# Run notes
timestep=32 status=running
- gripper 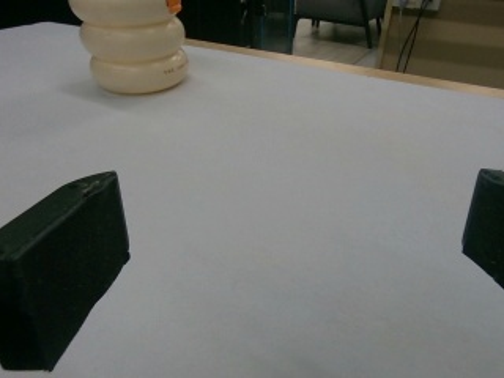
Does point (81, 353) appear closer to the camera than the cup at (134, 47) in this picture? Yes.
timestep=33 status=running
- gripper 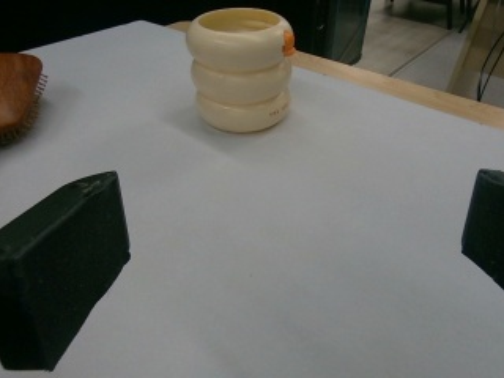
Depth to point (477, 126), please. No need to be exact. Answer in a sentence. It's about 36 centimeters away.
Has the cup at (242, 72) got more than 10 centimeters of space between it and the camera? Yes.
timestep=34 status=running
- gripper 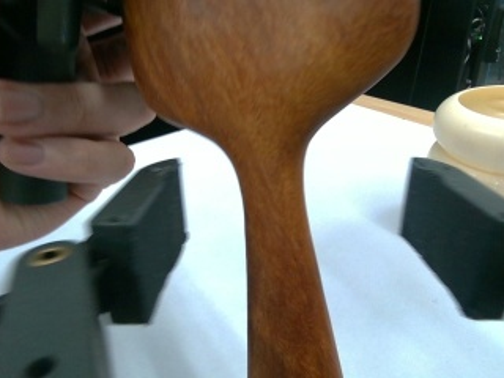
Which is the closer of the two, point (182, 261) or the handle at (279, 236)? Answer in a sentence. The handle at (279, 236) is the nearer one.
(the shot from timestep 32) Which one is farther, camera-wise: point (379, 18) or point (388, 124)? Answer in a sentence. That's point (379, 18).
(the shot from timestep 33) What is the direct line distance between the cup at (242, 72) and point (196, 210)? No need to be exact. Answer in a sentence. The distance is about 13 centimeters.
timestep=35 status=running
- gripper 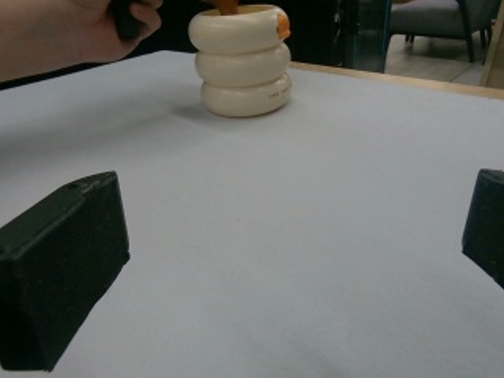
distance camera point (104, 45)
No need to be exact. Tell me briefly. 34 centimeters or so.
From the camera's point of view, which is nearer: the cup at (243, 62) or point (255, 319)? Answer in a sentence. That would be point (255, 319).
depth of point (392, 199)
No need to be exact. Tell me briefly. 22 centimeters.
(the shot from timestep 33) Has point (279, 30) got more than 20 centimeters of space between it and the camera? Yes.
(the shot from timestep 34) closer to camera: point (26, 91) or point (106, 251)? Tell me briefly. Point (106, 251), I think.
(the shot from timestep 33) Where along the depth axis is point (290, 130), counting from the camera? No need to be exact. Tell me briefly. 36 centimeters from the camera.
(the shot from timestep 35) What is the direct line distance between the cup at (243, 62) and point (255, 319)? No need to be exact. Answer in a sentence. I'd say 25 centimeters.
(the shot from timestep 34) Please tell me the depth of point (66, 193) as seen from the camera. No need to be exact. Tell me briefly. Looks like 15 centimeters.
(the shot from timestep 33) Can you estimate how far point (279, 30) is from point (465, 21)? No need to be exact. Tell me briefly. About 345 centimeters apart.
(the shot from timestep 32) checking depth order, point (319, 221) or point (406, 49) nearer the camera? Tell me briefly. Should be point (319, 221).
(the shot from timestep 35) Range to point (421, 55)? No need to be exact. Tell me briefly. 310 centimeters.
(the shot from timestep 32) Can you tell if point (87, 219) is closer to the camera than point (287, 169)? Yes.
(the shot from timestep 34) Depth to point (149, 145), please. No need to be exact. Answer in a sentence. I'd estimate 47 centimeters.
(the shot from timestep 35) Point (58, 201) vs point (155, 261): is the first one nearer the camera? Yes.
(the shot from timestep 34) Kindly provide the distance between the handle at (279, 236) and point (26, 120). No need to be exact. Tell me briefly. Roughly 9 centimeters.
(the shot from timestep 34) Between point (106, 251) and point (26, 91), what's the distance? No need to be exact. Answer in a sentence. I'd say 7 centimeters.
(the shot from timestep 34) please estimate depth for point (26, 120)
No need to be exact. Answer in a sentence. It's about 12 centimeters away.
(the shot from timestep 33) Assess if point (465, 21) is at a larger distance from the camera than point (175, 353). Yes.
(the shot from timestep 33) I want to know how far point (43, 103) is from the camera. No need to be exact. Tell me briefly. 41 centimeters or so.
